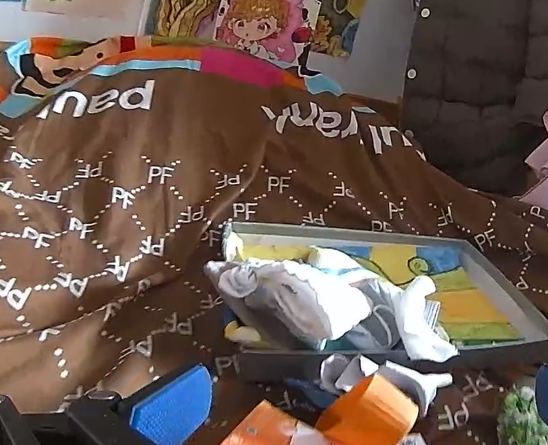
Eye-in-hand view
<question>Measure the straight-line distance from the spot at (534,242) to the spot at (195,52). [cm] Digits only.</question>
<answer>65.3</answer>
<question>How far away does the spot at (293,301) sit from the point where this was shot (cm)? Digits only.</question>
<answer>42.1</answer>
<question>Is the spot at (491,309) further back in the scene than the spot at (195,52)?</question>
<answer>no</answer>
